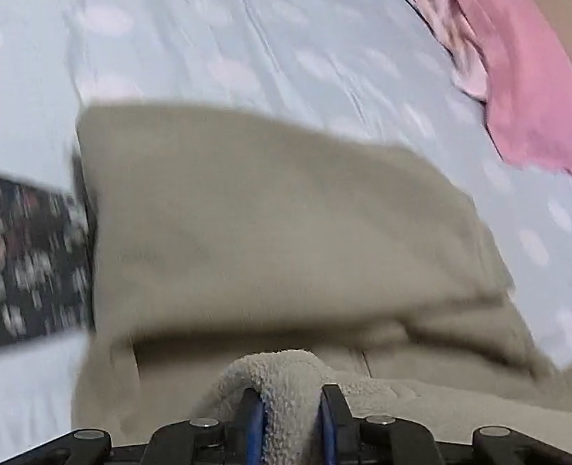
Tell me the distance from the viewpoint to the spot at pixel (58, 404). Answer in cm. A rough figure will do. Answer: 32 cm
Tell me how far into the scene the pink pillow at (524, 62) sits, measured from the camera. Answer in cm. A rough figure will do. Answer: 97 cm
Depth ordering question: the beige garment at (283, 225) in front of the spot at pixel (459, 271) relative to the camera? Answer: yes
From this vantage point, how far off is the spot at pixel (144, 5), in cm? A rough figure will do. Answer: 67 cm
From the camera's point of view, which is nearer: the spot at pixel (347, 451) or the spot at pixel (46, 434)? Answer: the spot at pixel (347, 451)
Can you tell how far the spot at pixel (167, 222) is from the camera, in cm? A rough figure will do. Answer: 38 cm
